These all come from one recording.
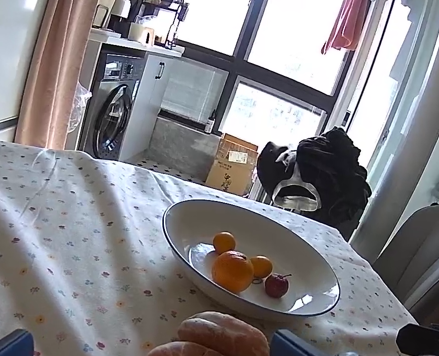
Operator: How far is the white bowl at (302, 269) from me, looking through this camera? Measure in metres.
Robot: 0.430 metres, roughly.
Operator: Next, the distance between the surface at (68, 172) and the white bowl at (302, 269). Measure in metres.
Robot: Roughly 0.337 metres.
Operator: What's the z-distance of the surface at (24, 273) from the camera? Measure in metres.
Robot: It's roughly 0.257 metres from the lens.
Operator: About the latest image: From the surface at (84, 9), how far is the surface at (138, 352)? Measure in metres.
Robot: Estimated: 1.247 metres.
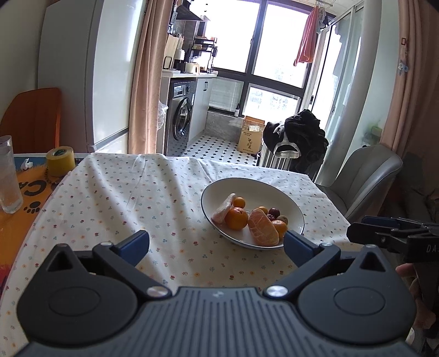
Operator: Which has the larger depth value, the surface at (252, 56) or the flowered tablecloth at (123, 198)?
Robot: The surface at (252, 56) is further away.
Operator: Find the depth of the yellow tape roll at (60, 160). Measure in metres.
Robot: Roughly 0.382 metres.
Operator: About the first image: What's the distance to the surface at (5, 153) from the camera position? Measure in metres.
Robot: 0.473 metres, roughly.
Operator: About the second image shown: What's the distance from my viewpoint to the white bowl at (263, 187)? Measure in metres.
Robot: 0.460 metres or so.
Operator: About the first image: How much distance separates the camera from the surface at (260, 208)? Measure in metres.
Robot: About 0.633 metres from the camera.
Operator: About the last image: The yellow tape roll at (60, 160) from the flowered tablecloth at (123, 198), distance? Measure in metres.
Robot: Roughly 0.203 metres.
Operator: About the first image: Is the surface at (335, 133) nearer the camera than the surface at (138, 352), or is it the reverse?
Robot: The surface at (138, 352).
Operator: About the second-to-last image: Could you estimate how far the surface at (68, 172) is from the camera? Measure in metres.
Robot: Approximately 0.490 metres.
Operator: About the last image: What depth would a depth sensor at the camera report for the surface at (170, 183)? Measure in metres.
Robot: The depth is 0.456 metres.
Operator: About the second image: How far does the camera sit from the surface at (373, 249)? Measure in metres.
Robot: The surface at (373, 249) sits about 0.071 metres away.
